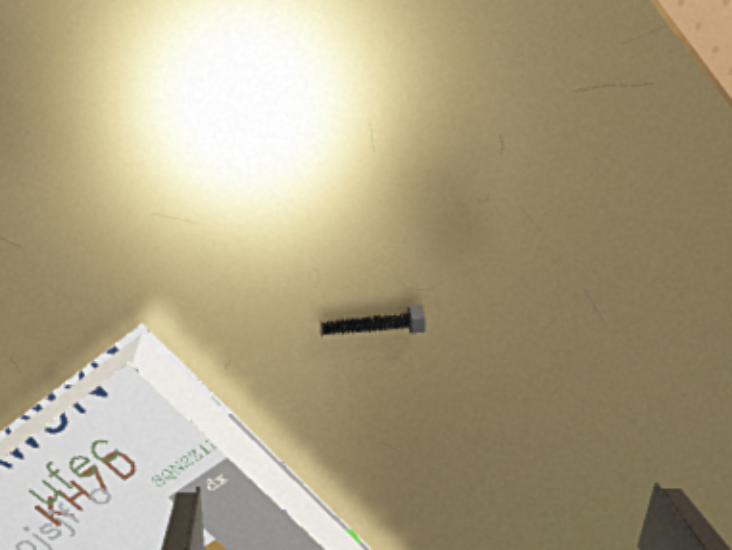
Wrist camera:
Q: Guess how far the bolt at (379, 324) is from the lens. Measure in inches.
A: The camera is 8.0 inches from the bolt at (379, 324).
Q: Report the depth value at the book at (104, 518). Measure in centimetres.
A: Its depth is about 19.9 centimetres.
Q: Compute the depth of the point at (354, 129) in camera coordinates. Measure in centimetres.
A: Close to 18.6 centimetres.
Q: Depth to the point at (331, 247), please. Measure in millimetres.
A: 198 millimetres from the camera.
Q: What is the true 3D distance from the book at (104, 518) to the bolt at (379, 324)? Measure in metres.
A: Around 0.097 metres, point to point.
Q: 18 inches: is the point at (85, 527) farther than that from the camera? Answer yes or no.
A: no
